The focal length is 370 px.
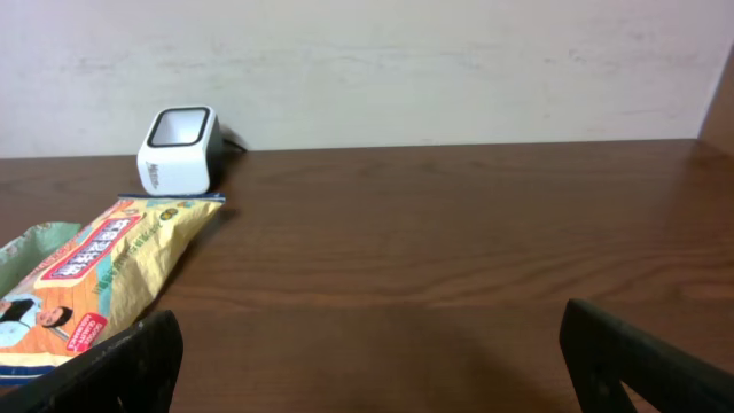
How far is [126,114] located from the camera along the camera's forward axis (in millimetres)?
587

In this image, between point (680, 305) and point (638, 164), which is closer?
point (680, 305)

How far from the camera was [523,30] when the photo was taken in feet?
1.727

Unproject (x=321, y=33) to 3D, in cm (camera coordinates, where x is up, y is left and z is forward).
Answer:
(24.4, 6.0, 52.9)

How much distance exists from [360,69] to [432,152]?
0.168 m

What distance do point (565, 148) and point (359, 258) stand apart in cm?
41.4

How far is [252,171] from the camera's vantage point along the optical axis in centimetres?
55.4

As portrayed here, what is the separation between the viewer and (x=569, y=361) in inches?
3.65

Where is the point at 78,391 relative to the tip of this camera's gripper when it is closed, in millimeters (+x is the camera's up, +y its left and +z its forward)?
(3, 48, -32)

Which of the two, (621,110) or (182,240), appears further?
(621,110)

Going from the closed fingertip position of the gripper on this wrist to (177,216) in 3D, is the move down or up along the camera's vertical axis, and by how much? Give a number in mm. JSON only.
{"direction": "up", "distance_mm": 24}

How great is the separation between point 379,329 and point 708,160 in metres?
0.573

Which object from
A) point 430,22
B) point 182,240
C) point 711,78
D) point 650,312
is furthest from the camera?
point 711,78

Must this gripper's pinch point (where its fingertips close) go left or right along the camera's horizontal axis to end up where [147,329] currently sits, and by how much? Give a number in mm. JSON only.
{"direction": "left", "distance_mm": 48}

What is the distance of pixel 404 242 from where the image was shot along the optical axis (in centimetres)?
39.2

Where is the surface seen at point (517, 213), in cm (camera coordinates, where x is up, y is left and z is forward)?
(-1.1, -18.0, 43.3)

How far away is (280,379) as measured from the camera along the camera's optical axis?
262 millimetres

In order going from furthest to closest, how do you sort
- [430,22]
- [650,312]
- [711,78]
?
[711,78] > [430,22] > [650,312]

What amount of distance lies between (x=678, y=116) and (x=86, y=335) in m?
0.805

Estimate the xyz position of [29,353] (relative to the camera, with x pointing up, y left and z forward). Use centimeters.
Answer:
(-10.4, 23.4, 25.8)

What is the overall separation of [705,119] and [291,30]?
2.161ft

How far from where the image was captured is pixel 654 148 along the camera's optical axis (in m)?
0.576

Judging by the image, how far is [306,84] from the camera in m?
0.565

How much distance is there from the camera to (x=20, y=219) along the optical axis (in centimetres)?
45.9

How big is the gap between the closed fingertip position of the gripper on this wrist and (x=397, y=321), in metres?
0.219

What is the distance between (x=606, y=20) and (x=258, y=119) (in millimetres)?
530
